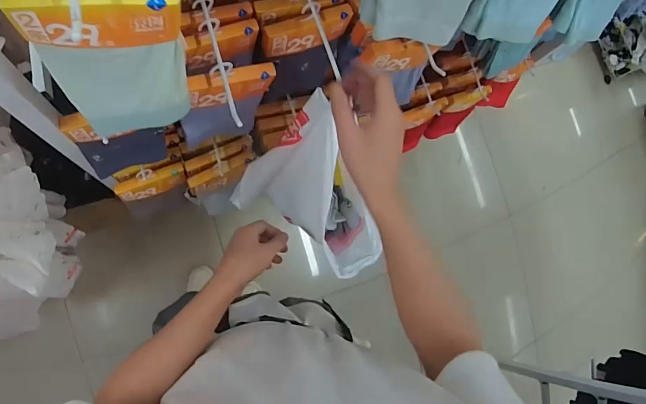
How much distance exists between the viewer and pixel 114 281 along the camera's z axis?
57.16 inches

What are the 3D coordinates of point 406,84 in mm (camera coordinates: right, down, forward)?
(155, -201, 737)

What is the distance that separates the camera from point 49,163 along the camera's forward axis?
1.10 metres

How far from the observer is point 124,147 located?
58.2cm

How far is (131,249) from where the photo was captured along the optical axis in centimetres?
138.9

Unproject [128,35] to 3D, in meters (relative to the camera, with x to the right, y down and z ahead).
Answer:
(-0.145, -0.128, 0.286)

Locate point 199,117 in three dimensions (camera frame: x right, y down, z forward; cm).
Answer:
(-18.0, -12.4, 60.4)

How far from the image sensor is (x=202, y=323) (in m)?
0.48

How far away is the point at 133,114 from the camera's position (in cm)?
39.0

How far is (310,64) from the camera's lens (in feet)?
2.25

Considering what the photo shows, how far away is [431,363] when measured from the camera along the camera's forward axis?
46.4 cm

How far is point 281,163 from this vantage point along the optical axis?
72.5 cm
